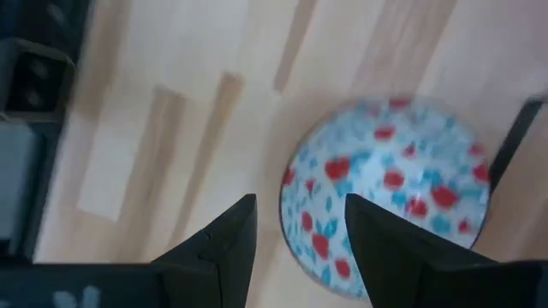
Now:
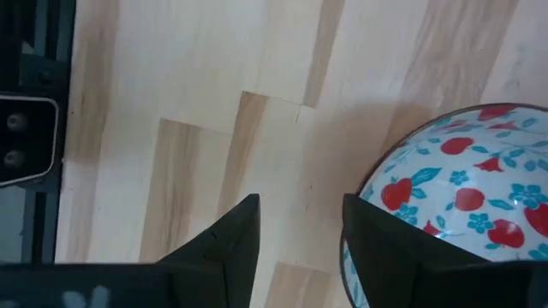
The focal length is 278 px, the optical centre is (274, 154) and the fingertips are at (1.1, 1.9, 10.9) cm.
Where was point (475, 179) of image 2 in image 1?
[398, 161]
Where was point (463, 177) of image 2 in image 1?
[389, 159]
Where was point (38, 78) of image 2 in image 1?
[62, 40]
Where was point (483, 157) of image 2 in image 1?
[404, 144]
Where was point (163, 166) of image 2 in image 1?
[153, 126]
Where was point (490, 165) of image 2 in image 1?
[408, 150]
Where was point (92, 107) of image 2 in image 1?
[100, 70]
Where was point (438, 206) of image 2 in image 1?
[368, 181]
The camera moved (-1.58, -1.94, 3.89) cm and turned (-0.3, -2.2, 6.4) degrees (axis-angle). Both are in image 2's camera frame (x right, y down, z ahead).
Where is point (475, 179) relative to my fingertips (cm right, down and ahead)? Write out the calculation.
Same point in image 1: (398, 161)
Lens distortion: small
Corrected for the turn = (398, 161) rotated by (0.3, 2.2, -6.4) degrees = (411, 145)
Parallax in x = 411 - 475 = -64 px
Pixels from centre = 411 - 274 = 137 px
Depth = (focal length * move right - pixels from centre * move ahead) / parallax = (278 * (-1.58) - 137 * 3.89) / (-64) = (-439.24 - 532.93) / (-64) = -972.17 / (-64) = 15.2 cm
Right of the camera ~ 11.2 cm
Down from the camera ~ 1.3 cm
From the fingertips = (right, down, depth) - fingertips = (11.2, 1.3, 15.2) - (1.1, 1.9, 10.9) = (10.1, -0.6, 4.3) cm
Between the fingers? no
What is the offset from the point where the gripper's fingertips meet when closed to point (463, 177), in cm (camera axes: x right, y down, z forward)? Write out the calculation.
Same point in image 1: (389, 159)
Lens distortion: small
Corrected for the turn = (389, 159) rotated by (0.3, 2.2, -6.4) degrees = (401, 144)
Parallax in x = 401 - 463 = -62 px
Pixels from centre = 401 - 274 = 127 px
Depth = (focal length * move right - pixels from centre * move ahead) / parallax = (278 * (-1.58) - 127 * 3.89) / (-62) = (-439.24 - 494.03) / (-62) = -933.27 / (-62) = 15.1 cm
Right of the camera = (x - centre x) * depth / focal length = (463 - 274) * 15.1 / 278 = 10.3 cm
Down from the camera = (y - centre y) * depth / focal length = (177 - 154) * 15.1 / 278 = 1.2 cm
From the fingertips = (right, down, depth) - fingertips = (10.3, 1.2, 15.1) - (1.1, 1.9, 10.9) = (9.2, -0.7, 4.2) cm
Between the fingers? no
